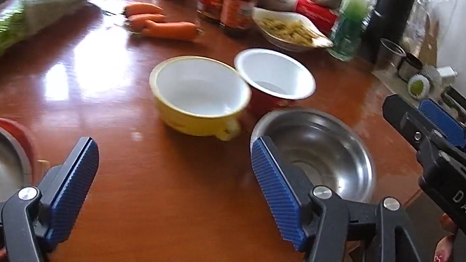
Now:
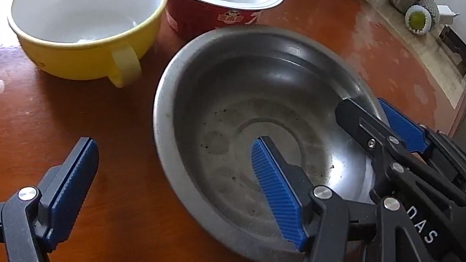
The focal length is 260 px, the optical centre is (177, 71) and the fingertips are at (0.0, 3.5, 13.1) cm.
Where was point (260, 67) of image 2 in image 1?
[298, 131]
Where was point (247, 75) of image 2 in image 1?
[291, 135]
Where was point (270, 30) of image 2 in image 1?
[305, 109]
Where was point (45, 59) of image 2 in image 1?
[186, 123]
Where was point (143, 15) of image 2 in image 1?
[230, 99]
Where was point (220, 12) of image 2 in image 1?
[276, 99]
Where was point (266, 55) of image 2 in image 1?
[302, 124]
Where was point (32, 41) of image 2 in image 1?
[178, 111]
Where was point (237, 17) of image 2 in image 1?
[286, 102]
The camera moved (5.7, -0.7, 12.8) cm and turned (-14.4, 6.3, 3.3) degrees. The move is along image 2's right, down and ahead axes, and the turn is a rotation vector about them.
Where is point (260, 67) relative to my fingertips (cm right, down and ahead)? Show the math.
Same point in image 1: (298, 131)
Lens distortion: too large to triangulate
Depth by eye: about 16.8 cm
Right of the camera: about 5.6 cm
Down from the camera: about -0.3 cm
From the fingertips = (right, down, depth) - fingertips = (5.6, -0.3, 16.8) - (0.0, 3.5, 13.1) = (5.6, -3.8, 3.7) cm
Between the fingers? no
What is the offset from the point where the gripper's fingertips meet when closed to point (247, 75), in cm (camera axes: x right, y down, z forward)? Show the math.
Same point in image 1: (291, 135)
Lens distortion: too large to triangulate
Depth by eye: about 16.6 cm
Right of the camera = (x - centre x) * depth / focal length = (247 - 177) * 16.6 / 260 = 4.5 cm
Down from the camera = (y - centre y) * depth / focal length = (75 - 71) * 16.6 / 260 = 0.3 cm
From the fingertips = (right, down, depth) - fingertips = (4.5, 0.3, 16.6) - (0.0, 3.5, 13.1) = (4.5, -3.2, 3.5) cm
Between the fingers? no
